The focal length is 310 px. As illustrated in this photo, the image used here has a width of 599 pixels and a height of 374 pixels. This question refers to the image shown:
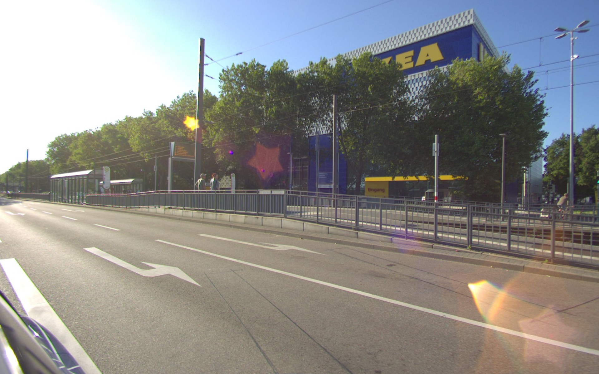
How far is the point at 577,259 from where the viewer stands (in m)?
6.20

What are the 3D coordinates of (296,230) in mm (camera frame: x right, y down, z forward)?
(67, 1383, 10033)

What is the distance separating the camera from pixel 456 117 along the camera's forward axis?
119 feet

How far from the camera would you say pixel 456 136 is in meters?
35.6

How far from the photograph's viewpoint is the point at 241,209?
12247 mm

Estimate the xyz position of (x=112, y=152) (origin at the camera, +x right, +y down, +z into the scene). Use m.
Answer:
(-42.85, -7.64, 73.11)

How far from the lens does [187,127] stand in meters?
49.9

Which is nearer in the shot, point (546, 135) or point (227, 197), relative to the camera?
point (227, 197)

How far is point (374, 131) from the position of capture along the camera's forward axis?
37.7 m

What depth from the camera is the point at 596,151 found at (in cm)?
3921

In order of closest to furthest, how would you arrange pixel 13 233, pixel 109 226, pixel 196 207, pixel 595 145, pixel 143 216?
pixel 13 233 < pixel 109 226 < pixel 196 207 < pixel 143 216 < pixel 595 145

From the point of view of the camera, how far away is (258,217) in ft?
38.3

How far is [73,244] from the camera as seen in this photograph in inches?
336

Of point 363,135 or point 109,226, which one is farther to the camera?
point 363,135

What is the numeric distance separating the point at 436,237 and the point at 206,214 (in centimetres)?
942

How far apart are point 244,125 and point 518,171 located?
31.4 metres

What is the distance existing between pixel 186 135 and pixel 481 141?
4421cm

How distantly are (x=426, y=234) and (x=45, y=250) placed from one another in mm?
9922

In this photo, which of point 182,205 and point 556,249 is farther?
point 182,205

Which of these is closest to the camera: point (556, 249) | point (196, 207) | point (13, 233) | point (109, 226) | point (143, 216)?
point (556, 249)

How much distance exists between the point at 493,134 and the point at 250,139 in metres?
29.0

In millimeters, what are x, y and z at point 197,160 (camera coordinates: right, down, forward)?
(-4847, -1250, 15504)

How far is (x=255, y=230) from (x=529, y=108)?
31.3m
